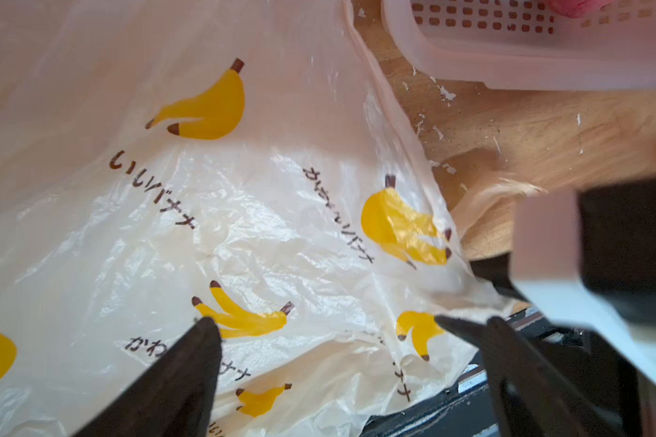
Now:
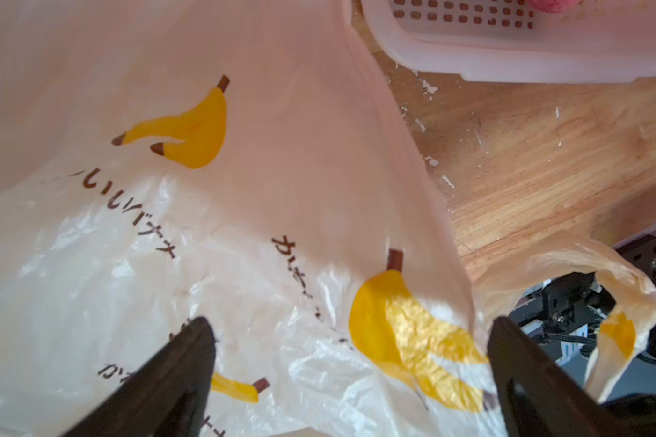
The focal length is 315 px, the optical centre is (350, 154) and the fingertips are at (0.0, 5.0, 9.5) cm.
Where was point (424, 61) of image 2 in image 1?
[442, 67]
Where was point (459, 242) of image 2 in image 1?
[477, 250]
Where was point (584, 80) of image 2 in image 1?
[608, 86]
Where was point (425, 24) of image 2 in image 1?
[443, 30]
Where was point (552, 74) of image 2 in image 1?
[575, 80]
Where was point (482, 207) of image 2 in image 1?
[501, 216]
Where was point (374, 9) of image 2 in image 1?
[393, 16]
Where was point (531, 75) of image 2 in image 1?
[552, 81]
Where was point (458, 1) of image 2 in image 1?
[477, 6]
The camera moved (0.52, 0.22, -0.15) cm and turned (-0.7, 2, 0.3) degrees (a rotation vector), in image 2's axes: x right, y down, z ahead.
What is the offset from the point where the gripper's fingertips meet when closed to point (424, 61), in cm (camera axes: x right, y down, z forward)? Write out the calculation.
In image 1: (442, 67)
Lens distortion: small
Without the rotation = (442, 67) rotated by (0.7, -2, -0.3) degrees = (430, 63)
Parallax in x = 430 − 424 = 6 px, too small to triangulate
Estimated depth ≈ 16.5 cm
Right of the camera ≈ 3.9 cm
Down from the camera ≈ -4.5 cm
From the fingertips = (right, down, depth) − fingertips = (3.9, -4.5, 16.5) − (0.0, 5.0, 9.5) = (3.9, -9.5, 7.0) cm
Would the fingertips close on that exact spot? no
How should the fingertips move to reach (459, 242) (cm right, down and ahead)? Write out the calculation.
In image 1: (477, 250)
Lens distortion: small
Without the rotation = (477, 250) rotated by (0.7, -2, -0.3) degrees = (464, 244)
Parallax in x = 464 − 459 = 5 px, too small to triangulate
Estimated depth ≈ 32.4 cm
Right of the camera ≈ 11.2 cm
Down from the camera ≈ 8.5 cm
From the fingertips = (right, down, depth) − fingertips = (11.2, 8.5, 32.4) − (0.0, 5.0, 9.5) = (11.2, 3.5, 22.9) cm
Would the fingertips close on that exact spot? no
